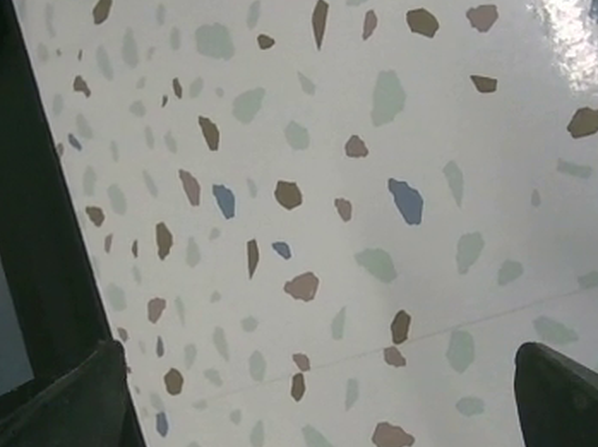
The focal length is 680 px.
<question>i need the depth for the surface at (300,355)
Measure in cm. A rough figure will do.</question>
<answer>around 29 centimeters</answer>
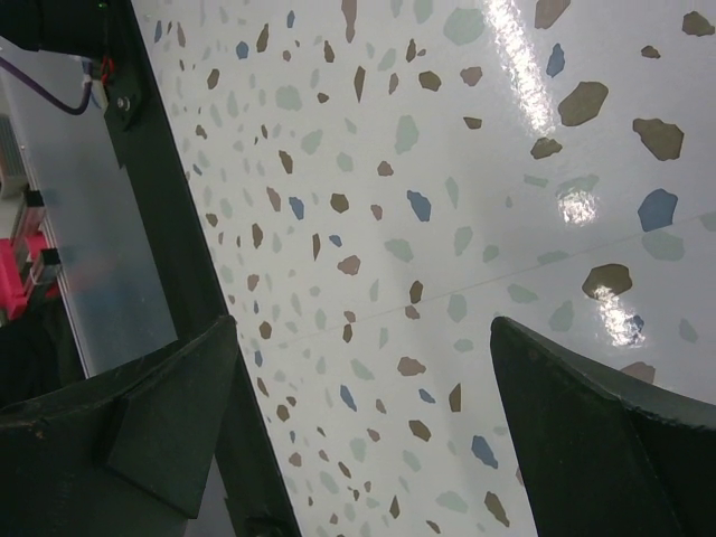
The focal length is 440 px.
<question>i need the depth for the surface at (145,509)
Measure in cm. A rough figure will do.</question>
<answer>around 9 centimeters</answer>
